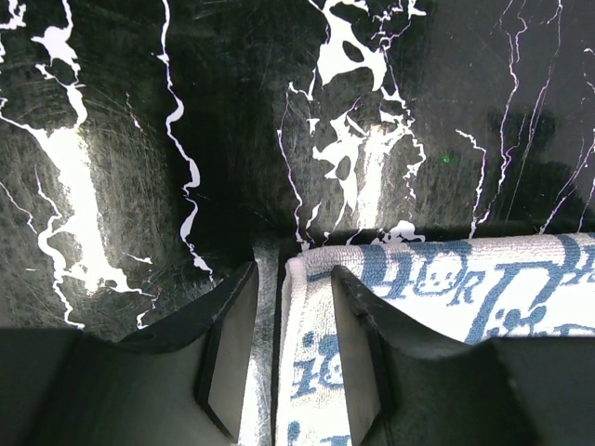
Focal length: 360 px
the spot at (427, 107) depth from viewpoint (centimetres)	14.7
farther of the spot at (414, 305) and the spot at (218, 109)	spot at (414, 305)
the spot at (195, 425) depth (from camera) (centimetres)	7.0
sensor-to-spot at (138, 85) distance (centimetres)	11.4
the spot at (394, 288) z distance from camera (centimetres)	16.3
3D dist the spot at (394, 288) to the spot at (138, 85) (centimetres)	12.8
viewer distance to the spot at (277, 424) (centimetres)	18.2
